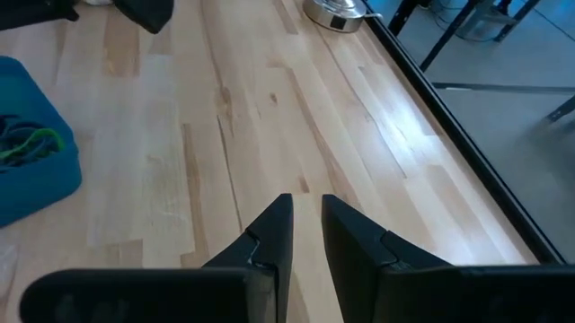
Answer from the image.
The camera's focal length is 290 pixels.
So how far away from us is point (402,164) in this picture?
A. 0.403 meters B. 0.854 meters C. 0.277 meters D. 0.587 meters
A. 0.403 meters

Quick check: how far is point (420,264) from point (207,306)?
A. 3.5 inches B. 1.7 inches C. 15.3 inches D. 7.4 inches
B. 1.7 inches

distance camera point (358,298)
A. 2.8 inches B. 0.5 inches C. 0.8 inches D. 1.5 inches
A. 2.8 inches

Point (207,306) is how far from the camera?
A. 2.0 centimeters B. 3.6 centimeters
B. 3.6 centimeters

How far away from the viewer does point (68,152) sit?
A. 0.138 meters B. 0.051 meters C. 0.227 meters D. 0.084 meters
C. 0.227 meters

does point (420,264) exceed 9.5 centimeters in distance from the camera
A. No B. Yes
A. No

